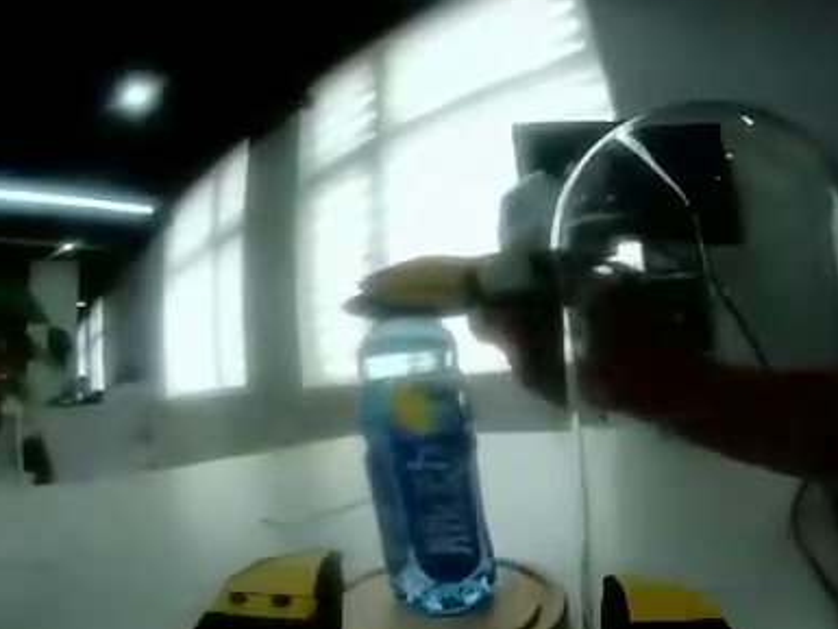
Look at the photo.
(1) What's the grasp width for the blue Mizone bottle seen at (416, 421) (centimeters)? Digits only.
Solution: 6.5
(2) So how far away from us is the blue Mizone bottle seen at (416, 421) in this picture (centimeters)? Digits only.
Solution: 24.9
